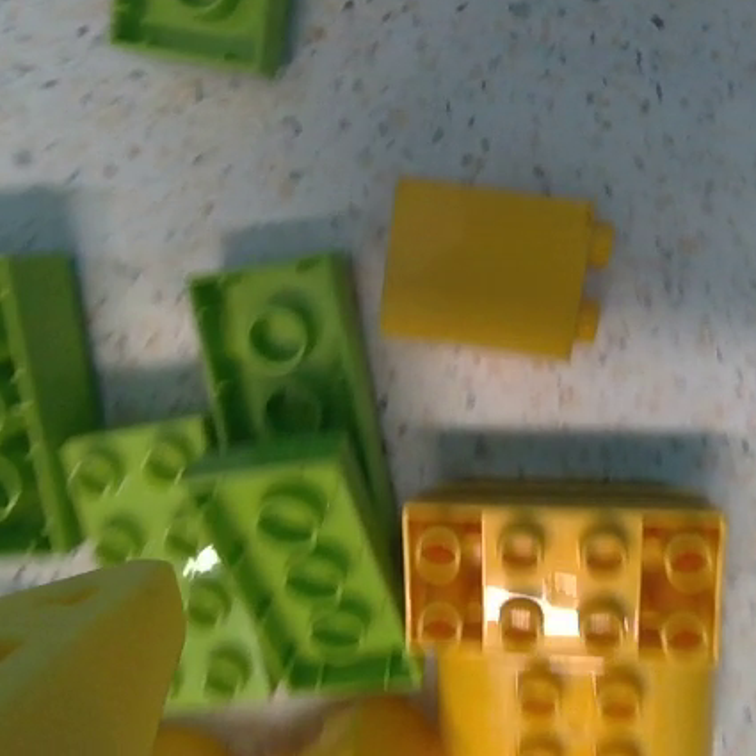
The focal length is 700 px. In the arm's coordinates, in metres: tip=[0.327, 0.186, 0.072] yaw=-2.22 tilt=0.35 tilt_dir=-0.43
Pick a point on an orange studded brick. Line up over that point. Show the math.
Orange studded brick: pixel (564, 575)
Going straight down, the gripper lands at: (500, 461)
Gap right in the image ≈ 0.013 m
Gap up in the image ≈ -0.018 m
Image right, in the arm's axes = (cos(yaw), sin(yaw)) = (cos(-2.22), sin(-2.22)) = (-0.605, -0.797)
Image up, in the arm's axes = (-sin(yaw), cos(yaw)) = (0.797, -0.605)
Move = gap right * image right + gap up * image up = 0.013 * (-0.605, -0.797) + (-0.018) * (0.797, -0.605) = (-0.022, 0.001) m
Goal = tip + move = (0.327, 0.186) + (-0.022, 0.001) = (0.305, 0.187) m
Distance to move = sqrt((-0.022)^2 + 0.001^2) = 0.022 m
Already lined up (within 0.02 m)? 0.022 >= 0.02, so no
